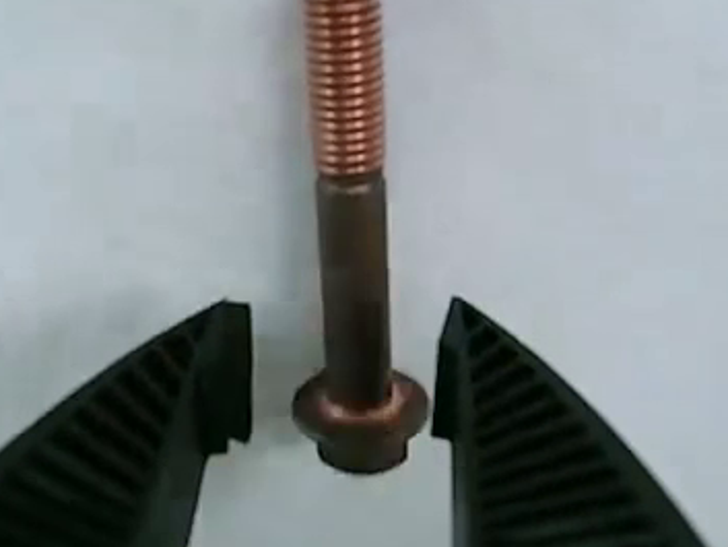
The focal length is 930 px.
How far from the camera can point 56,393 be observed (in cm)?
14.8

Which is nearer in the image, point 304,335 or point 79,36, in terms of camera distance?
point 79,36

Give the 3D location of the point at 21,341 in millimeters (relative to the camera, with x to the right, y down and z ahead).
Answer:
(-53, 11, 143)

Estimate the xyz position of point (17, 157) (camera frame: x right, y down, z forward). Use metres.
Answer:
(-0.049, -0.016, 0.128)

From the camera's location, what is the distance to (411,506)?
169 mm

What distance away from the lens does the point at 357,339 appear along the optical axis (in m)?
0.13

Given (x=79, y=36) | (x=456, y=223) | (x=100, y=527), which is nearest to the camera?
(x=100, y=527)

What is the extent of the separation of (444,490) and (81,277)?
7.4cm

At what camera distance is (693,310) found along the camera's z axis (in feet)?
0.51

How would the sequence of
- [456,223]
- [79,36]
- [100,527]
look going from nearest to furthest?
[100,527] → [79,36] → [456,223]

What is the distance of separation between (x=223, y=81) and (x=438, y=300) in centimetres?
4.9

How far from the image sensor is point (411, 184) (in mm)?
137

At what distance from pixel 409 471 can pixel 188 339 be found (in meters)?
0.06

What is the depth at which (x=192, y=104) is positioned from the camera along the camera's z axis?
127 mm

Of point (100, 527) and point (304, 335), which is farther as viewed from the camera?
point (304, 335)

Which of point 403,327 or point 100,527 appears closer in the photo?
point 100,527

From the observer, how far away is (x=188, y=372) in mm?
115

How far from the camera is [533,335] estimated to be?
0.15 m

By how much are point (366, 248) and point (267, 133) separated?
0.02 meters

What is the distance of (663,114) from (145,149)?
7.5cm

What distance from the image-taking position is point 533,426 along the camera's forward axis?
10.7 cm

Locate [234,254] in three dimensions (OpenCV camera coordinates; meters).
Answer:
(-0.020, -0.003, 0.140)
